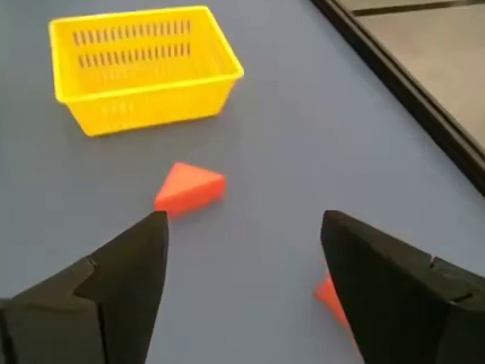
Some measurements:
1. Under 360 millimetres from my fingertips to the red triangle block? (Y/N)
Y.
